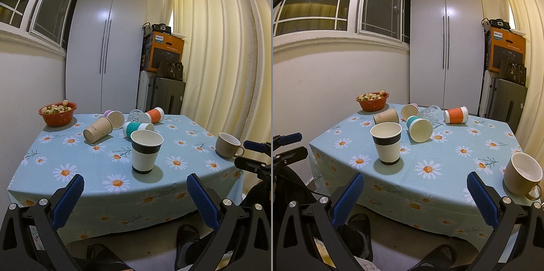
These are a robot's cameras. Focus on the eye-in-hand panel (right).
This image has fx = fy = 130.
1. Judging by the image, how wide do you think the orange-banded cup at (455, 115) is? A rough figure will do.
6cm
2. closer to camera: the pink cup at (409, 111) or the teal-banded cup at (419, 129)?
the teal-banded cup
